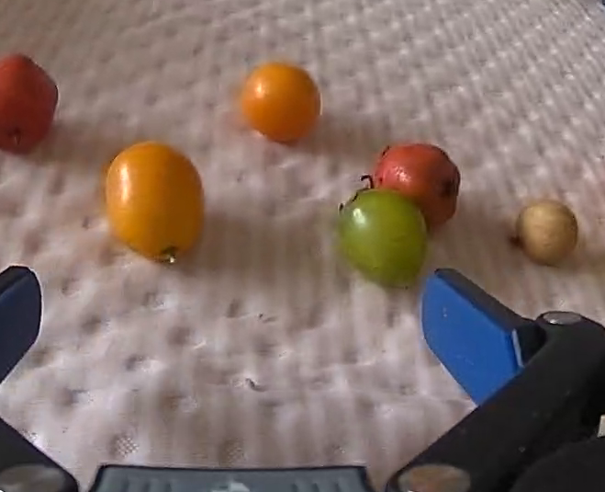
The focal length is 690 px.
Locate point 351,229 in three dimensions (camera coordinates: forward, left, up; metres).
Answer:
(0.218, -0.015, 0.005)

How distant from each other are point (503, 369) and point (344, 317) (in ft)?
0.334

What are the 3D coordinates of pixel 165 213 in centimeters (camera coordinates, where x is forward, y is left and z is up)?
(20.2, 4.1, 0.9)

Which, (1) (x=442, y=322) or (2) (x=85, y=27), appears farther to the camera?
(2) (x=85, y=27)

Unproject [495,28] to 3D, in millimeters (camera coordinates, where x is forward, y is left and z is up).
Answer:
(388, -118, 126)

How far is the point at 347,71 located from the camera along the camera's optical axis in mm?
321

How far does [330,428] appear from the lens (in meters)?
0.176

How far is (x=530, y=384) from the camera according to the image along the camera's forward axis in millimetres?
87

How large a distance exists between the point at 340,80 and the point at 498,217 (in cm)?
10.3

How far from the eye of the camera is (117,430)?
0.168m

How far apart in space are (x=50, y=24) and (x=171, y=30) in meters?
0.060

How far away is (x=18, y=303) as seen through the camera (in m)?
0.126

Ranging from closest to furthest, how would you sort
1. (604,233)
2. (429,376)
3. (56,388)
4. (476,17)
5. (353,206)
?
1. (56,388)
2. (429,376)
3. (353,206)
4. (604,233)
5. (476,17)

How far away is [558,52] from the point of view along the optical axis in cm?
38.0

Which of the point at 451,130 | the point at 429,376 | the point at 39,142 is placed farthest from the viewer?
the point at 451,130

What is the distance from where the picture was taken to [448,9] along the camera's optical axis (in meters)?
0.394

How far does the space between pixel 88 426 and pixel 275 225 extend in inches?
3.88

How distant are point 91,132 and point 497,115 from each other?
0.186 metres

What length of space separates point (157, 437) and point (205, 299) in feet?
0.168

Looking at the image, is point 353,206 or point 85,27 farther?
point 85,27

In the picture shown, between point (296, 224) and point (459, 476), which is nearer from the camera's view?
point (459, 476)

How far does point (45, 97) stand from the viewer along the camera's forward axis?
0.756 ft

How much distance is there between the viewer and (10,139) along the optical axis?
226 mm
